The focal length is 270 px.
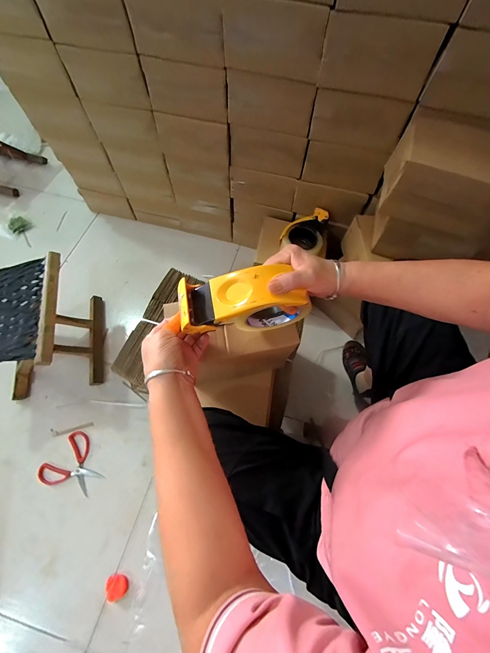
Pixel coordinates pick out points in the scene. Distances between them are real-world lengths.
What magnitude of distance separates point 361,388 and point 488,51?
71.1 centimetres

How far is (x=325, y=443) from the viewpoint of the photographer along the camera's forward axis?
776mm

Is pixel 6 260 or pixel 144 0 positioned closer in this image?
pixel 144 0

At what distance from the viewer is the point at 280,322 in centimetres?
41.7

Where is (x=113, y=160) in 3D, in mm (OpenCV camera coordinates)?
(-442, -556, 906)

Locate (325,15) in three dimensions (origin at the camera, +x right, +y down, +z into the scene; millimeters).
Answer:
(151, -584, 507)

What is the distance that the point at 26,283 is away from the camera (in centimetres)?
69.2

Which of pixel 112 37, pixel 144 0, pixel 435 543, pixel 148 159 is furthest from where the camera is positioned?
pixel 148 159

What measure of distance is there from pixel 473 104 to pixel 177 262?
2.988 ft

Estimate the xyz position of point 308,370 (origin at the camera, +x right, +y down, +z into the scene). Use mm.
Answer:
(202, 141, 862)

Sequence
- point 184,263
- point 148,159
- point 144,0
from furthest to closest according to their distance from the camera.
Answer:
1. point 184,263
2. point 148,159
3. point 144,0

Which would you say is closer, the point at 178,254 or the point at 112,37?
the point at 112,37

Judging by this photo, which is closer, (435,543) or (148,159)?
(435,543)

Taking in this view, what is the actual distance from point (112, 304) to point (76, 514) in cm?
63.0

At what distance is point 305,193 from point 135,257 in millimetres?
699

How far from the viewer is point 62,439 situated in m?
0.781

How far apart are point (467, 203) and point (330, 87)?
1.263 ft

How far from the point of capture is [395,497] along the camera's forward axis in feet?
0.794

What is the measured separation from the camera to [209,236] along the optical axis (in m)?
1.111

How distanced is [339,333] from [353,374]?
0.170m

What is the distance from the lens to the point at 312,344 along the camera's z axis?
0.902 meters

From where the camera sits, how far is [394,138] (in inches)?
25.54

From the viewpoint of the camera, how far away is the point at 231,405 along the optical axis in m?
0.564
